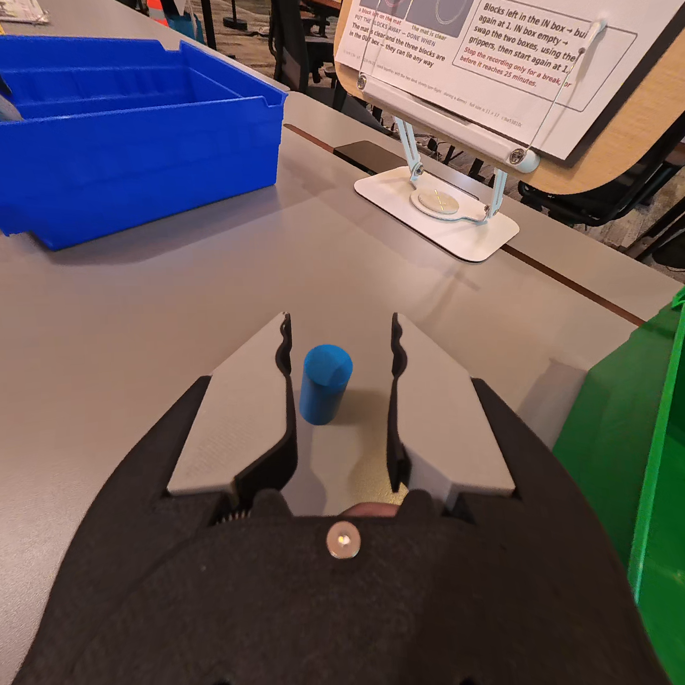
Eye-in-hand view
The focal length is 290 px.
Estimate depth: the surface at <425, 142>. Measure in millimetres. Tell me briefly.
Maybe 2815 millimetres.
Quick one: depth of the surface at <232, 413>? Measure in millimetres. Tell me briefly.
Estimated at 79 millimetres.
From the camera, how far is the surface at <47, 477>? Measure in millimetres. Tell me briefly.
Looks like 166 millimetres.
